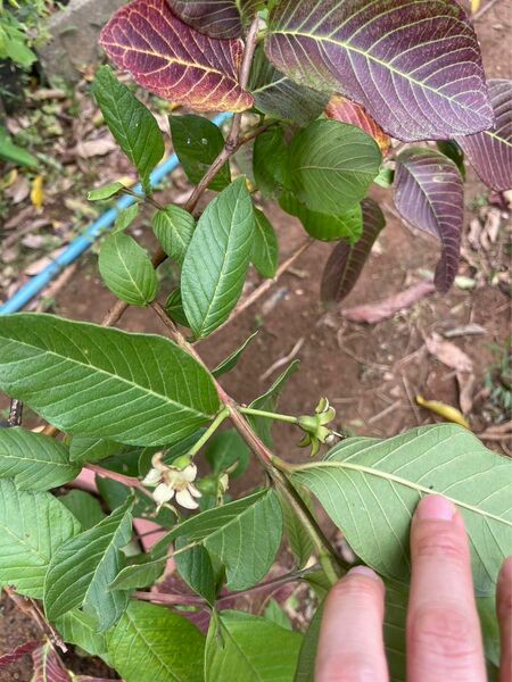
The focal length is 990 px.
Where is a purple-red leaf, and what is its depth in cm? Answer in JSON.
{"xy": [432, 204], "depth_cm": 46.8}
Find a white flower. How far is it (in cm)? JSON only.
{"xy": [173, 482], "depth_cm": 34.5}
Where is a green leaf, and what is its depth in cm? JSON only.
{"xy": [217, 259], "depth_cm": 38.1}
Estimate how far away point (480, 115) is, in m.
0.362
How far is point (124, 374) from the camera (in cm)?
33.8
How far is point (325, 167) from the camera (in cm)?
40.2
